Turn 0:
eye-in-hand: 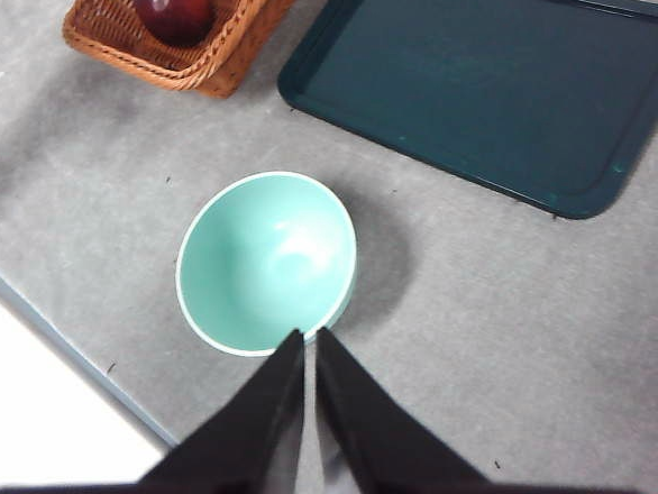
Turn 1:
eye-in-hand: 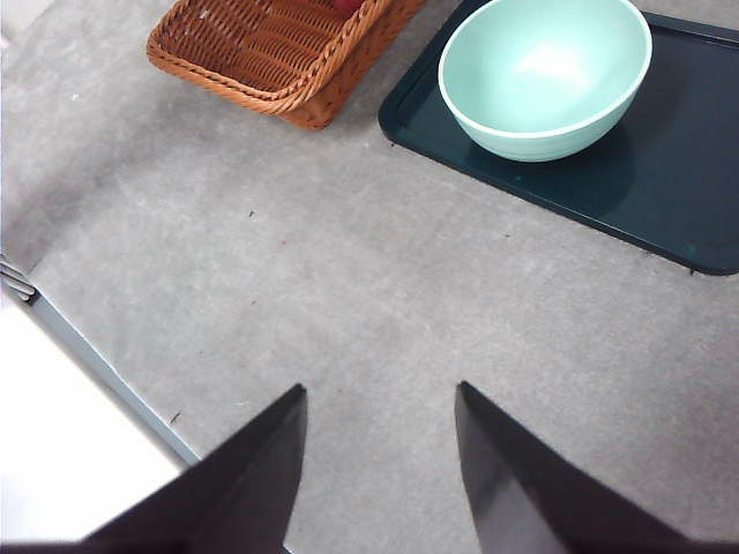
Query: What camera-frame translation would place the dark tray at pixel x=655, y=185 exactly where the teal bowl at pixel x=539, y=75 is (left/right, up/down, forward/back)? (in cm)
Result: left by 5.3 centimetres / up by 8.5 centimetres / forward by 5.0 centimetres
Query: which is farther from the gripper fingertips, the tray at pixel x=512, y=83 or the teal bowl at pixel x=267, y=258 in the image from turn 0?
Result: the tray
